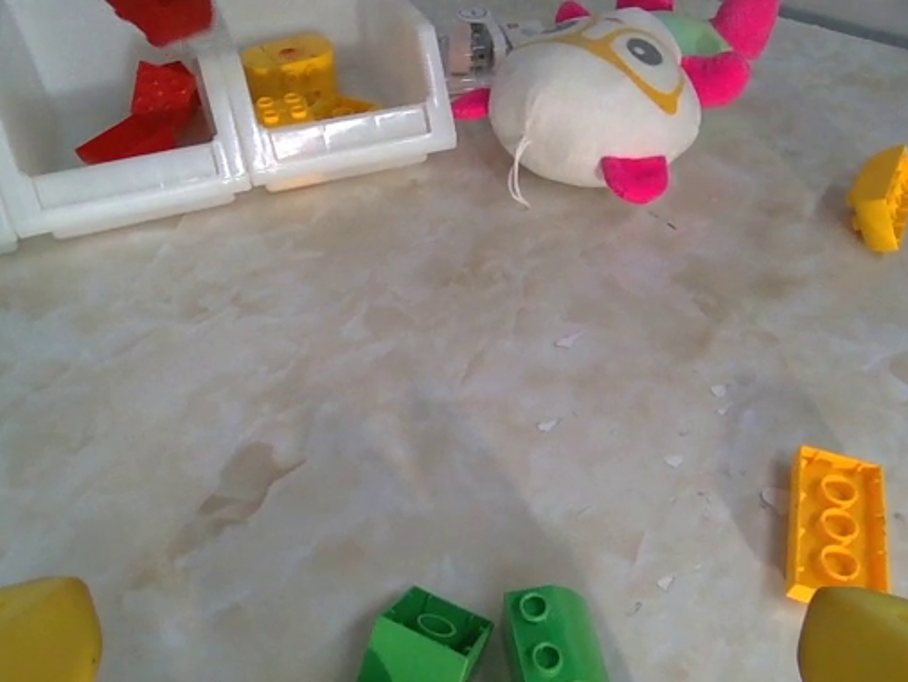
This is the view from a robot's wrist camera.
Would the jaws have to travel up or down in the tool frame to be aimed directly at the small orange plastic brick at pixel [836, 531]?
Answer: down
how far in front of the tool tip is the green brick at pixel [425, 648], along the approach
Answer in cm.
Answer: 8.5
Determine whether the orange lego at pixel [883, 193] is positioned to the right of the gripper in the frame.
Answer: Yes
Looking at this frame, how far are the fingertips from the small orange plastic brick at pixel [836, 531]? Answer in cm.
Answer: 22.7
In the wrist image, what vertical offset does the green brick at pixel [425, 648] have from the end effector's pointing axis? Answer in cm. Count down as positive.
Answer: +10.0
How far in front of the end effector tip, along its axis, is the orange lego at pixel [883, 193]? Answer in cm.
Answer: 29.8
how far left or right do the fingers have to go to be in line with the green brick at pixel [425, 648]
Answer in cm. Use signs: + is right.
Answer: -0.7
